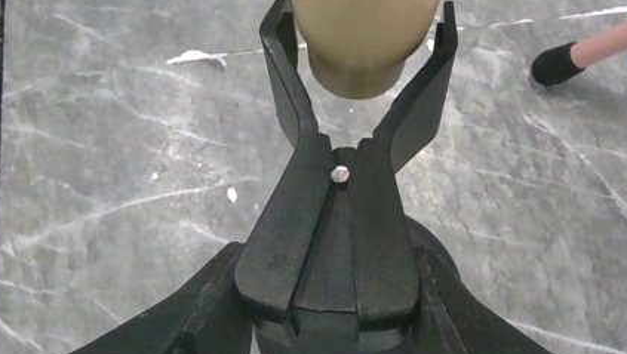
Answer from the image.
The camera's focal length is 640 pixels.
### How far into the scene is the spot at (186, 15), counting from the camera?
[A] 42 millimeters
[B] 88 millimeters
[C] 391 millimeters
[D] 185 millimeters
[C]

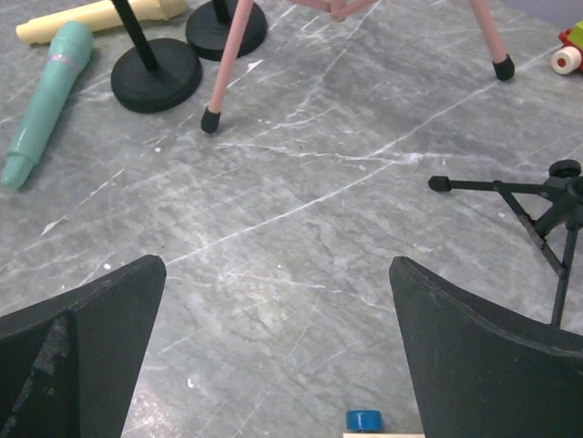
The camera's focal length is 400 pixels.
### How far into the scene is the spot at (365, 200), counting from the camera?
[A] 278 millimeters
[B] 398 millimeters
[B]

